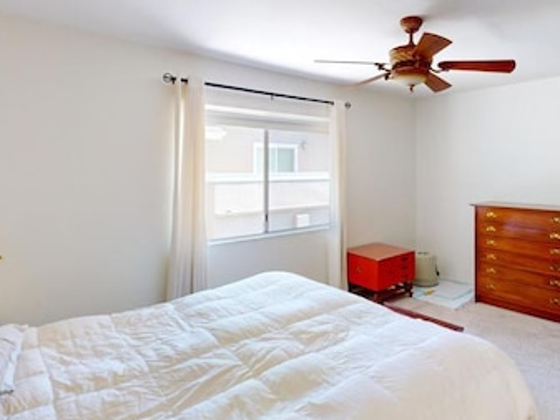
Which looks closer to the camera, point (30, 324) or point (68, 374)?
point (68, 374)

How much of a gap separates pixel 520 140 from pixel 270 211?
285 cm

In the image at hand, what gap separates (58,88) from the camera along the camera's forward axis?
10.3 feet

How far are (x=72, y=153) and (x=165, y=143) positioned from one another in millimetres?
629

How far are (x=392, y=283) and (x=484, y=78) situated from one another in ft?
7.79

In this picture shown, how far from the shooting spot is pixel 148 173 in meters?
3.49

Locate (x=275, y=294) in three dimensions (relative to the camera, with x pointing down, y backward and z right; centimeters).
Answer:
(52, -249, 0)

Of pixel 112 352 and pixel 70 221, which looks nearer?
pixel 112 352

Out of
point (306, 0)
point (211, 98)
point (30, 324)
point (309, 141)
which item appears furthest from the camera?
point (309, 141)

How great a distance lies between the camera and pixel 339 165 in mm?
4267

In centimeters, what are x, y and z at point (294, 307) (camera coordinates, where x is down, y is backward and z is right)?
(54, -221, 11)

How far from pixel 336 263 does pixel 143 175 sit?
2045mm

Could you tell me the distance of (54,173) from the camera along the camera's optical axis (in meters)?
3.16

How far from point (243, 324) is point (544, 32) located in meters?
2.72

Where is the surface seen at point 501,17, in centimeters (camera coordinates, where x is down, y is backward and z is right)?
(-123, -225, 140)

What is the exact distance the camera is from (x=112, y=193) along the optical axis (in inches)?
132

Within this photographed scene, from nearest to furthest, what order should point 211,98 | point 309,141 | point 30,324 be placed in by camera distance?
point 30,324, point 211,98, point 309,141

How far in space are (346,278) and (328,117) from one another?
1791 millimetres

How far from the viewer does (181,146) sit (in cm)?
350

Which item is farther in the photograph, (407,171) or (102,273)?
(407,171)

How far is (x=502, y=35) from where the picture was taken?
99.8 inches

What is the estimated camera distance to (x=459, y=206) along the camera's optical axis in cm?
463

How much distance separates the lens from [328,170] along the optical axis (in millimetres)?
4422
